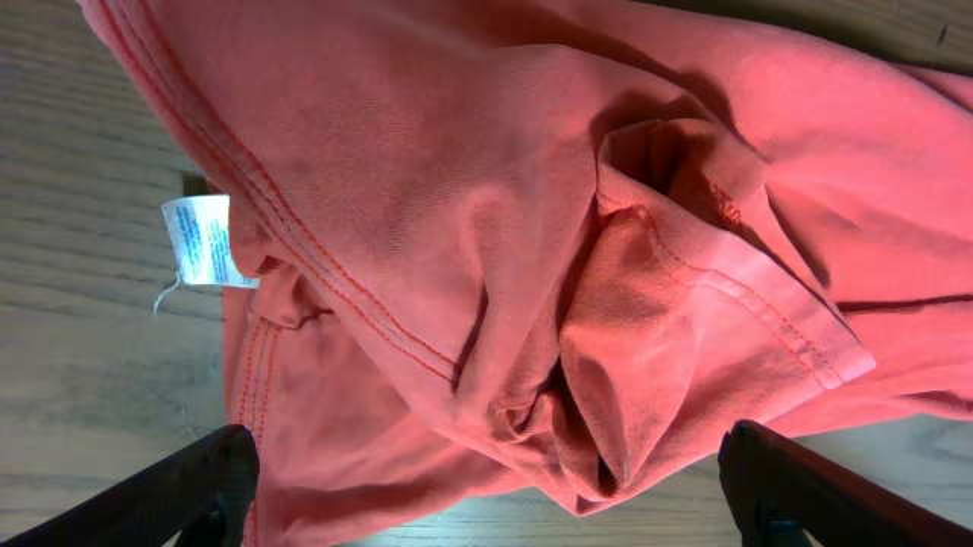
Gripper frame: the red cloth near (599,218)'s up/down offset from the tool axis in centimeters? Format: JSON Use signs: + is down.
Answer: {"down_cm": -1.5}
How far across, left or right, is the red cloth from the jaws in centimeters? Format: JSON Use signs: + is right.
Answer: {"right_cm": 3.8}
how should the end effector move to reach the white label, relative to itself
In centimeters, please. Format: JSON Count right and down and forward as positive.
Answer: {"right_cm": -8.7, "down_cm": -2.3, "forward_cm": 7.0}
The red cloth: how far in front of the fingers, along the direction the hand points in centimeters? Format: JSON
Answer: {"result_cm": 9.1}
